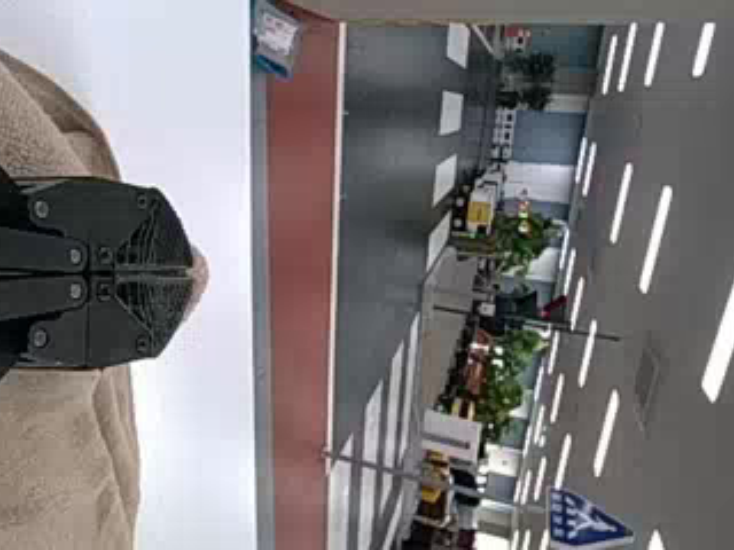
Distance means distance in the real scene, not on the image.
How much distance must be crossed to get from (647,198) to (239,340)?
23.462ft

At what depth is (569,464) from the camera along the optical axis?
28.213 ft

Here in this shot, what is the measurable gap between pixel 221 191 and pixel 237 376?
0.679 feet

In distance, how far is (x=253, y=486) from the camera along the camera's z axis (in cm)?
62.2

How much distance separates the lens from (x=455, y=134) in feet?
24.83

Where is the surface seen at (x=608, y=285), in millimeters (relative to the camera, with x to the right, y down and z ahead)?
(3826, 164, 7902)

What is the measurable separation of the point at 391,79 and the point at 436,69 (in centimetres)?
197.4

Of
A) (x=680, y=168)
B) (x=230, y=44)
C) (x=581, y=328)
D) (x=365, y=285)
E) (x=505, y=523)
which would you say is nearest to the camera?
(x=230, y=44)

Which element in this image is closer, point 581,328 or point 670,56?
point 670,56

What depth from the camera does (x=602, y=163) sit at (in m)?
10.26

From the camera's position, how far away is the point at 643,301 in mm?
5950

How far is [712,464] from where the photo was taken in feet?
11.88

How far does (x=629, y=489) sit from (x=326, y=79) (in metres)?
5.26

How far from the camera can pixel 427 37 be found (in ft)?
16.23

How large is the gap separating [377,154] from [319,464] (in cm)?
237.7

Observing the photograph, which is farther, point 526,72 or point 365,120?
point 526,72

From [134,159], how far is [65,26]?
3.76 inches

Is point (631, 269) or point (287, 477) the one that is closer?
point (287, 477)

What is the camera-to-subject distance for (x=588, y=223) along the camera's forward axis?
10.70 m

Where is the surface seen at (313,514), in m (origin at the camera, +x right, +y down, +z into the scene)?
(-0.394, 1.751, 3.611)

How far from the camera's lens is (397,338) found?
562.9 cm

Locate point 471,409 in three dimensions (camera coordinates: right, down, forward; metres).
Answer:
(2.095, 2.702, 10.037)

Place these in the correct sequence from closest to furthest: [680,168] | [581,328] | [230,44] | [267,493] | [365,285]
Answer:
1. [230,44]
2. [267,493]
3. [365,285]
4. [680,168]
5. [581,328]
